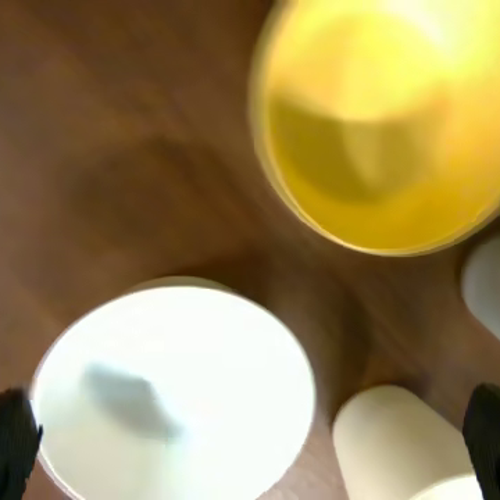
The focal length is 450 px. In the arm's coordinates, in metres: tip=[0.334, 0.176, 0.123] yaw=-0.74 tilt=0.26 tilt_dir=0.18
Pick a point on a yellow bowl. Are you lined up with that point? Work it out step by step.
Yellow bowl: pixel (400, 125)
Where the gripper would land: (211, 251)
Offset right in the picture ≈ 0.093 m
Offset up in the picture ≈ 0.062 m
Picture right, in the arm's axes = (cos(yaw), sin(yaw)) = (cos(-0.74), sin(-0.74)) = (0.738, -0.674)
Picture up, in the arm's axes = (-sin(yaw), cos(yaw)) = (0.674, 0.738)
Move = offset right × picture right + offset up × picture up = 0.093 × (0.738, -0.674) + 0.062 × (0.674, 0.738) = (0.110, -0.017) m
Goal = tip + move = (0.334, 0.176) + (0.110, -0.017) = (0.444, 0.159) m
Distance to move = √(0.110² + (-0.017)²) = 0.111 m
Lined up (within 0.02 m)? 0.111 ≥ 0.02, so no
